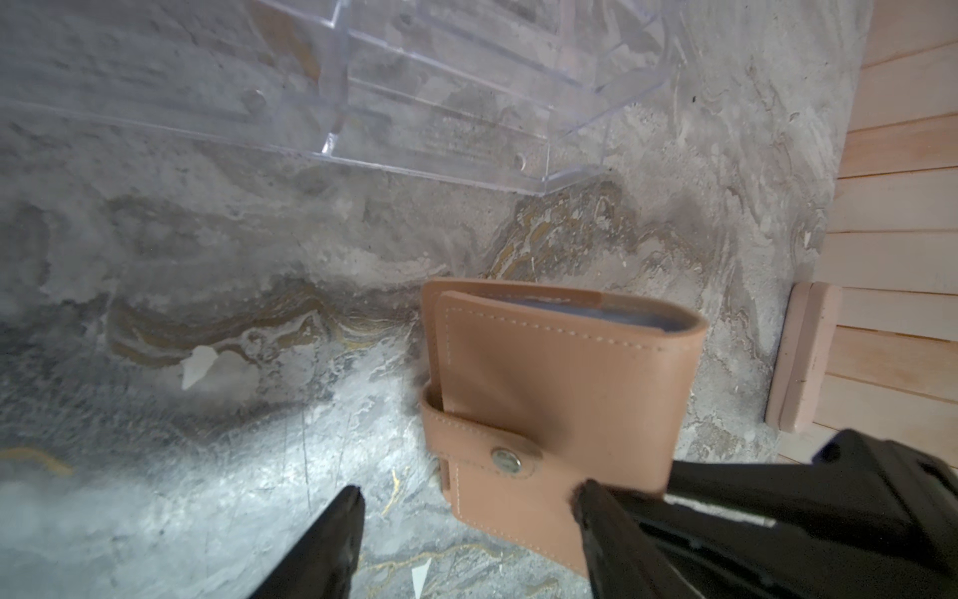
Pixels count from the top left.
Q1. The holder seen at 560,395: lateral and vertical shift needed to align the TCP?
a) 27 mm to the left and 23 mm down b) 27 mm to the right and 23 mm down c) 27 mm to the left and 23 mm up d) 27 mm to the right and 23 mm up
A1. d

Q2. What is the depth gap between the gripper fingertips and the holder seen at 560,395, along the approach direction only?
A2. 15 mm.

